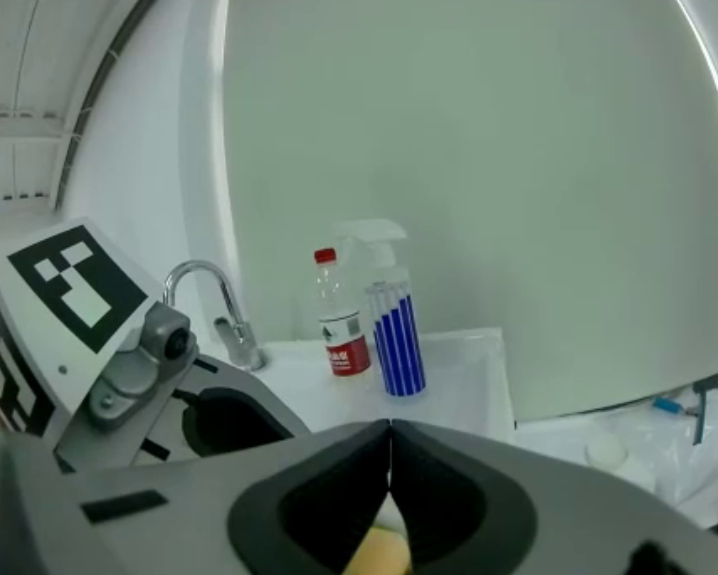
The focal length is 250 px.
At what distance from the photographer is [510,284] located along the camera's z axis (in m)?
0.516

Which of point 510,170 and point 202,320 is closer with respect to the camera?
point 510,170

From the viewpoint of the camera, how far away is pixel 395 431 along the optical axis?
0.091 m

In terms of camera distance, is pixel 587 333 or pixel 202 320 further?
pixel 202 320

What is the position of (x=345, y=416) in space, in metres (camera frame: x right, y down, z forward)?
(-0.022, 0.181, 0.338)

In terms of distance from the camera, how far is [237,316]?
530 millimetres

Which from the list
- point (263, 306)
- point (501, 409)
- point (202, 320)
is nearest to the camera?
point (501, 409)

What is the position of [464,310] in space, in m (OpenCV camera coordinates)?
(0.251, 0.054, 0.569)

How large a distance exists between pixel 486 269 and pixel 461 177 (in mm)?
218

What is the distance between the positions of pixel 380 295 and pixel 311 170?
20.09 inches

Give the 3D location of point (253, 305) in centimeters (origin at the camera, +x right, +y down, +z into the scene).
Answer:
(-36.0, 5.9, 84.4)

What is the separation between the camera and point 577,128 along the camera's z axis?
0.373 m

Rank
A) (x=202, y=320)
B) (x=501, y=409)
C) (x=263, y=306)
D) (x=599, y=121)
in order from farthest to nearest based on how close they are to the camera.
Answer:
(x=263, y=306) → (x=202, y=320) → (x=599, y=121) → (x=501, y=409)

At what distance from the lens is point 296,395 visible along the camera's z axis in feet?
1.389

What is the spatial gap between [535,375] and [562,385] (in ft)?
0.273

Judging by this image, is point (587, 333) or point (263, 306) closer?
point (587, 333)

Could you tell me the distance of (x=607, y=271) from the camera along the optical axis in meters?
0.412

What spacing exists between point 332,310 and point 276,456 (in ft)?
0.984

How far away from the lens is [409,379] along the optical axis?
31.7 centimetres

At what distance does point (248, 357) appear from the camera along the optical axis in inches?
20.38

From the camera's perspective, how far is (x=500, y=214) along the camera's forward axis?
49.5cm

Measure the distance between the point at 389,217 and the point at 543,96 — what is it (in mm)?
456

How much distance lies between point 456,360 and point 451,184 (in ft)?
1.265
